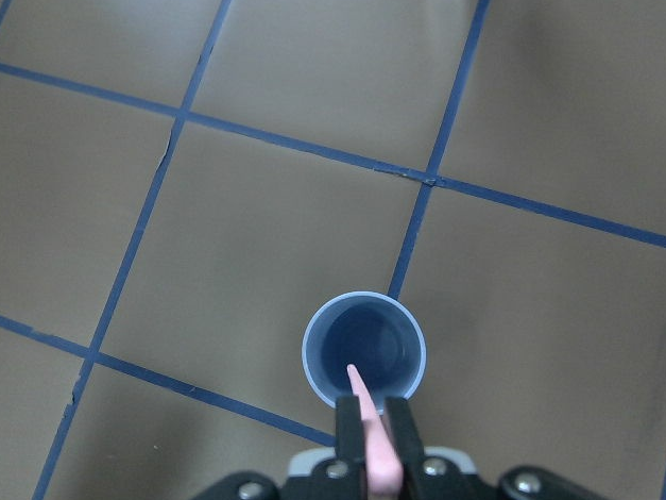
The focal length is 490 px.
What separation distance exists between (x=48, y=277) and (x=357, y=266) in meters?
0.290

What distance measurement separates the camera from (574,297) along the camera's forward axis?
401mm

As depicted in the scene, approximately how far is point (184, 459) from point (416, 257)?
0.857 feet

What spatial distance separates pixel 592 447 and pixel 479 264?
0.543 feet

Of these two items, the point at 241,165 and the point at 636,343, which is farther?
the point at 241,165

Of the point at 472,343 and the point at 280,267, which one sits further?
the point at 280,267

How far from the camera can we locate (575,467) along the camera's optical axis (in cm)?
38.0

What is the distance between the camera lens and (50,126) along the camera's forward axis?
1.600 ft

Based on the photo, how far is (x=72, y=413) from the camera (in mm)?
436

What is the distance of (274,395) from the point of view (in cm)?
41.7

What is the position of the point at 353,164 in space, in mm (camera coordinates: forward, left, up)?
(443, -18, 77)

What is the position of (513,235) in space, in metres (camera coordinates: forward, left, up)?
(0.415, -0.153, 0.012)

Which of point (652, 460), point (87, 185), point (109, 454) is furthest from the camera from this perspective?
point (87, 185)

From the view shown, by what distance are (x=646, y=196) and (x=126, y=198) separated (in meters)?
0.461

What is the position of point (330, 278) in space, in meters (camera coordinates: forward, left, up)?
(0.428, 0.002, -0.025)

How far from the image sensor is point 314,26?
0.471 meters

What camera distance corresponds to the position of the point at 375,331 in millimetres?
415

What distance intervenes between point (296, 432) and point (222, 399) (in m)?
0.070

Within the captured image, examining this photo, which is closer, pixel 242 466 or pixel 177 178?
pixel 242 466

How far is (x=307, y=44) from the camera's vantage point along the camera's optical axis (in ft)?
1.537

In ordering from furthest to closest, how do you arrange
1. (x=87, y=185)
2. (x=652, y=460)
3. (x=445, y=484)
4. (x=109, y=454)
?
(x=87, y=185) → (x=109, y=454) → (x=652, y=460) → (x=445, y=484)

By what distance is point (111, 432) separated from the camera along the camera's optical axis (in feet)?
1.409

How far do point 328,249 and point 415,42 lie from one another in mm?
211
